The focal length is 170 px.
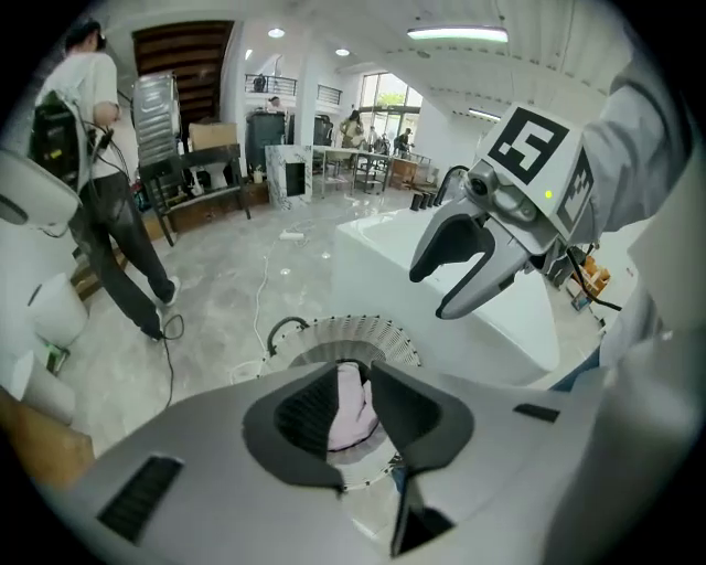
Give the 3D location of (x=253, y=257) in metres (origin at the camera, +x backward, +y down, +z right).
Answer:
(-1.251, -0.204, -0.829)

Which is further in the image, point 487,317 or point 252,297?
point 252,297

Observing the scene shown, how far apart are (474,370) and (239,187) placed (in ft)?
7.874

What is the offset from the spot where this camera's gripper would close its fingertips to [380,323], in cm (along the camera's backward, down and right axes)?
(-36.4, 6.8, 6.9)

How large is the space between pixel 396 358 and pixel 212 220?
2.514 m

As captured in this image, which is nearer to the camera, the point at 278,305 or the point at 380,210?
the point at 278,305

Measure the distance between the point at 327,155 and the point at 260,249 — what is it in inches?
78.80

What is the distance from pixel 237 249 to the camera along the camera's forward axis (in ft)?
4.278

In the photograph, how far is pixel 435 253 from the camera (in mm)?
178

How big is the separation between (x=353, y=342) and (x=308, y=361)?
15.0cm

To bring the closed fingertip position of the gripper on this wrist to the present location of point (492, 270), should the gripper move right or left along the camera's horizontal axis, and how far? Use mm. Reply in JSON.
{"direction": "right", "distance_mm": 104}

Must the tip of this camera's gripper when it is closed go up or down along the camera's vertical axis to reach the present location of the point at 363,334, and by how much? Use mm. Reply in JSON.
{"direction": "down", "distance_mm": 109}

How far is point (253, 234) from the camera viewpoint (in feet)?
4.954

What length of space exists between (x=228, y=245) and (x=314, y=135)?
2418 mm

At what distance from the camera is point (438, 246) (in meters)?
0.173

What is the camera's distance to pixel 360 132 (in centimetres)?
316.0

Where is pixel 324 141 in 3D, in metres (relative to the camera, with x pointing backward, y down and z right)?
(-2.470, -2.548, -0.517)

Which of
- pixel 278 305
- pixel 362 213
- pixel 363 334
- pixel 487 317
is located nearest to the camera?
pixel 487 317

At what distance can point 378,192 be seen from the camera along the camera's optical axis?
3.291 metres

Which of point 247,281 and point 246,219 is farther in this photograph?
point 246,219

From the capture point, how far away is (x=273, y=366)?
0.380m

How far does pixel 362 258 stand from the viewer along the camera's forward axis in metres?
0.487

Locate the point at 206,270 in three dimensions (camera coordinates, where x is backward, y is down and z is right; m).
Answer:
(-1.068, -0.090, -1.159)

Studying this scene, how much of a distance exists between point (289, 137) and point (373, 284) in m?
3.059

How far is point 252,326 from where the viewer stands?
828 mm

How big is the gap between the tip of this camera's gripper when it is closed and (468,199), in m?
0.179

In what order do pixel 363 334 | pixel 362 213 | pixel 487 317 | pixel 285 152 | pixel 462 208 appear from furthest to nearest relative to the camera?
pixel 362 213 > pixel 285 152 > pixel 363 334 > pixel 487 317 > pixel 462 208
